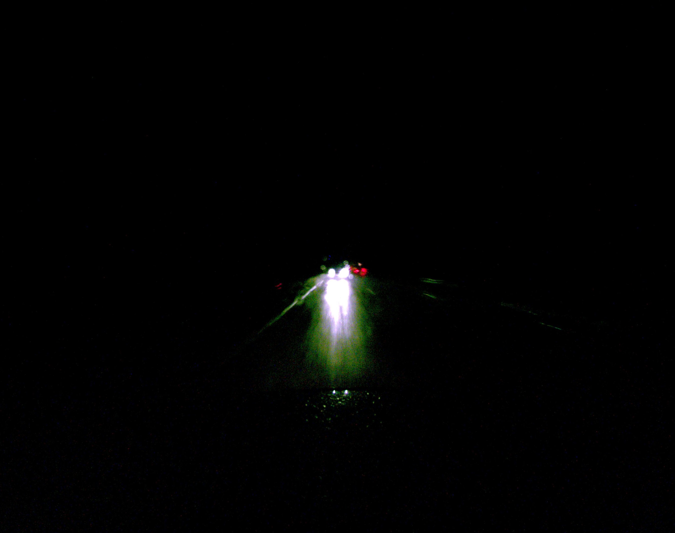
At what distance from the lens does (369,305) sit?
9979mm

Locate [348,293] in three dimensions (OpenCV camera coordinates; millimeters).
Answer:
(592, 1509, 14954)

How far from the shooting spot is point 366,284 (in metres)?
21.3

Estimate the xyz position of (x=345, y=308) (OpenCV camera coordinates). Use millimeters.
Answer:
(280, 1590, 9667)

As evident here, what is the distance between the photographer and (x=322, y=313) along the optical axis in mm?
8586

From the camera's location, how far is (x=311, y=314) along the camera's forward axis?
859 centimetres

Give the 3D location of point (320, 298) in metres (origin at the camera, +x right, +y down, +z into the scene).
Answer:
(-0.98, 1.57, 12.46)

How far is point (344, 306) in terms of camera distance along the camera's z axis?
9.83 metres

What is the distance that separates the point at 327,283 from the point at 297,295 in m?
11.7

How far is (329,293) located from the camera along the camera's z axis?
15.2 metres

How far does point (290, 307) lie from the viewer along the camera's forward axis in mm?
9464

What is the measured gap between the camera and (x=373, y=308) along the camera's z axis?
935 cm

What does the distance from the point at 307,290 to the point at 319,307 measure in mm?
5314

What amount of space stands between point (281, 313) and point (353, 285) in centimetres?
1279

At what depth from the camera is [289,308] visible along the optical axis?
9.21 m
